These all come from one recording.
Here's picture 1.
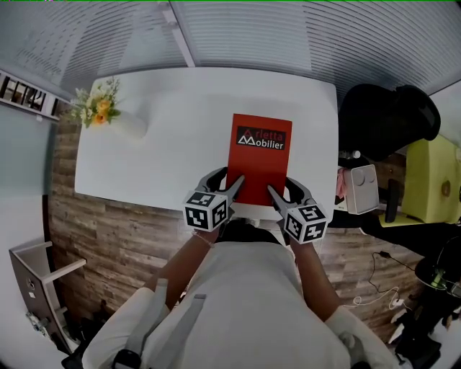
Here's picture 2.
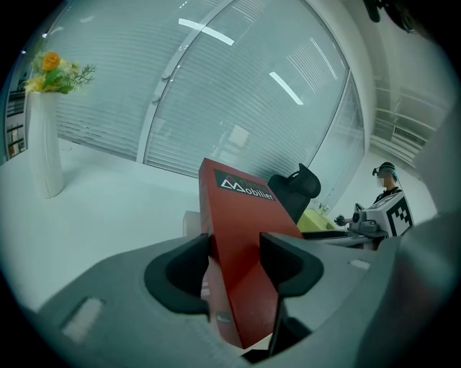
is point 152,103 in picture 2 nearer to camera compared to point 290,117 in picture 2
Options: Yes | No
Yes
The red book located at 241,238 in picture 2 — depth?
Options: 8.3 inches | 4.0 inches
4.0 inches
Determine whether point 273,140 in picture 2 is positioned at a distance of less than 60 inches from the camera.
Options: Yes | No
Yes
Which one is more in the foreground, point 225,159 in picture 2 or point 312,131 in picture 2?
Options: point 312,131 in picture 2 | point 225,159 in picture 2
point 225,159 in picture 2
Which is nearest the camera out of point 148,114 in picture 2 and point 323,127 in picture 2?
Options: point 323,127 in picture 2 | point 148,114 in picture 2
point 148,114 in picture 2
